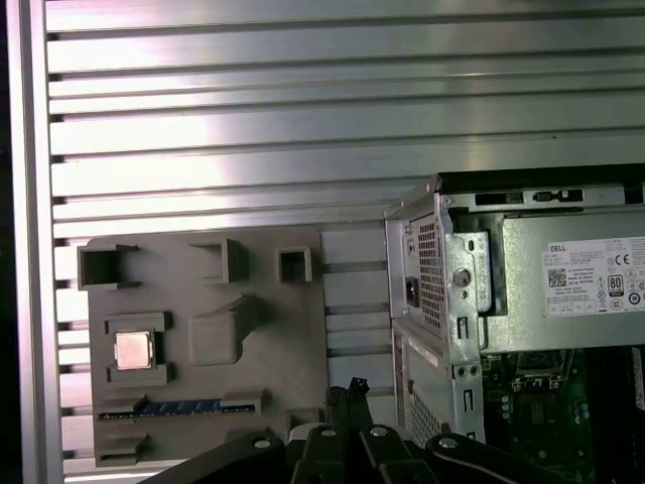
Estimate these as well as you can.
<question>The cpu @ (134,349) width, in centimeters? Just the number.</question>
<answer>3.5</answer>
